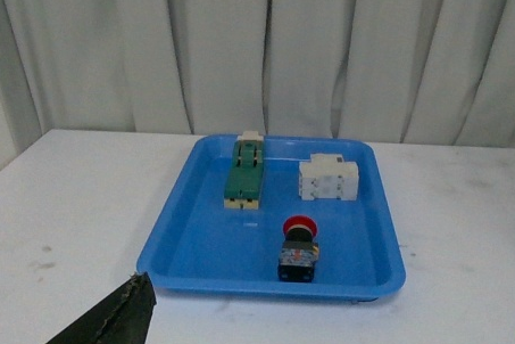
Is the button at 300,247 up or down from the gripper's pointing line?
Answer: down
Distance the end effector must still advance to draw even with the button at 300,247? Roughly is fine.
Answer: 30 cm
